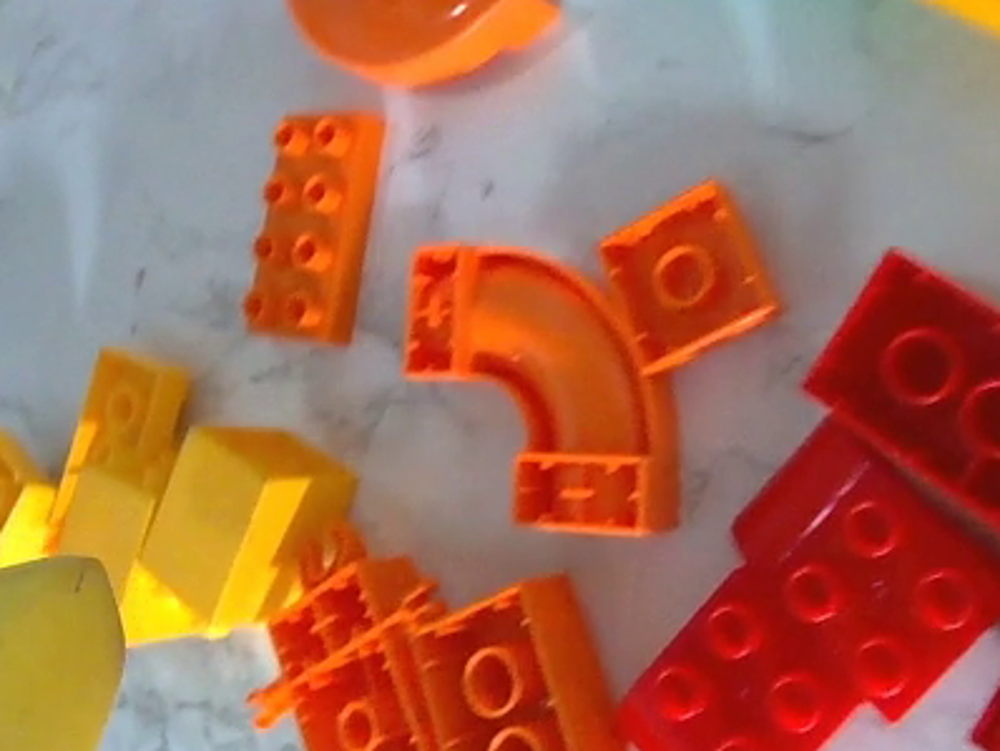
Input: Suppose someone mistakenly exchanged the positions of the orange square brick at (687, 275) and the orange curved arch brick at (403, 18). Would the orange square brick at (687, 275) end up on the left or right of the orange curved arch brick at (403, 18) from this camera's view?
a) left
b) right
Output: a
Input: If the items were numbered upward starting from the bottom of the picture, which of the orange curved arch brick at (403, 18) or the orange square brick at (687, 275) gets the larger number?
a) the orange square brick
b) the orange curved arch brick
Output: b
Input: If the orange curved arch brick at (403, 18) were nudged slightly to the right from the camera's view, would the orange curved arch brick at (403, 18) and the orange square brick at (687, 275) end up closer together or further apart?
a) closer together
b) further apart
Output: a
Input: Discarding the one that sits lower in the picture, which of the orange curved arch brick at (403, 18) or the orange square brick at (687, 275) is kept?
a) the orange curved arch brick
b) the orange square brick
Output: a
